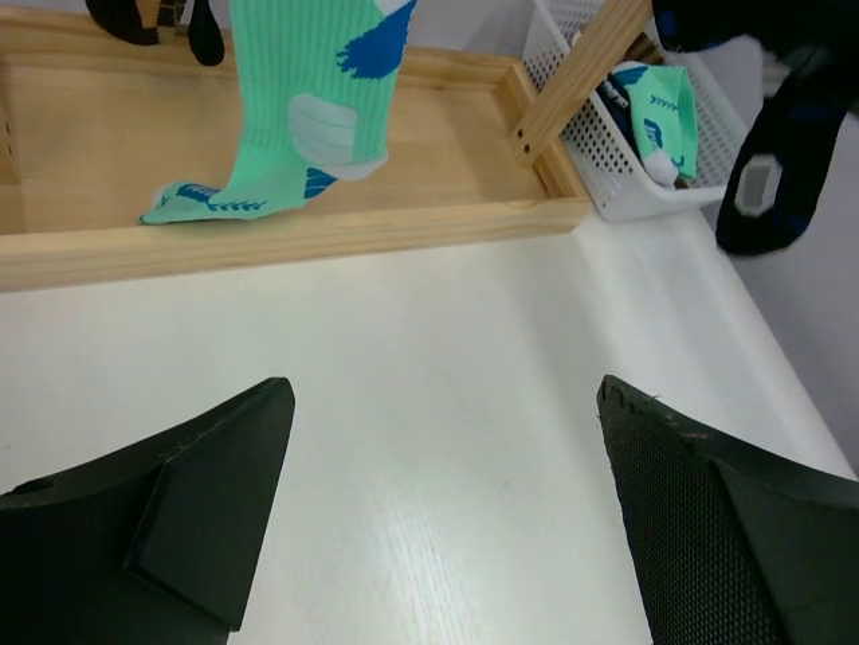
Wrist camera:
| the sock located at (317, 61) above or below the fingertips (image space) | above |
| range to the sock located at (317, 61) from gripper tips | 20 centimetres |
